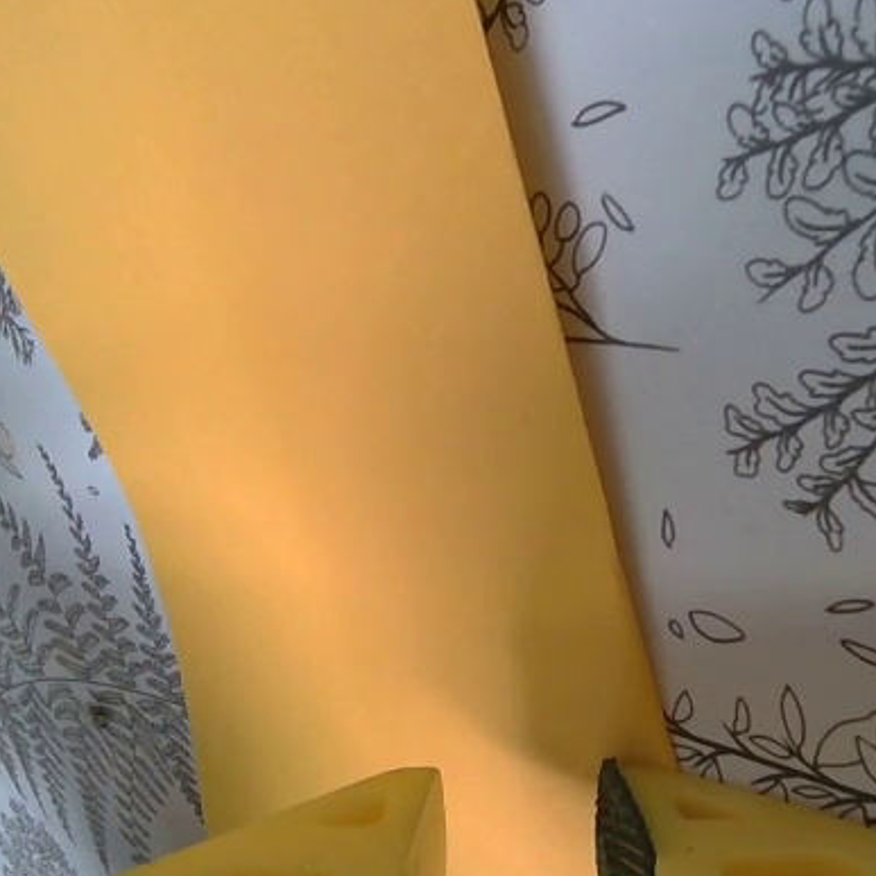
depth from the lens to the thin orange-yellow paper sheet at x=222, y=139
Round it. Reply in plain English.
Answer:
In camera coordinates, the thin orange-yellow paper sheet at x=222, y=139 has a depth of 4 inches.
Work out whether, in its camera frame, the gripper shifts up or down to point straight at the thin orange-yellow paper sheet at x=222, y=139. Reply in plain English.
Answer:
In the camera picture, the jaws need to travel toward the thin orange-yellow paper sheet at x=222, y=139 by going up.
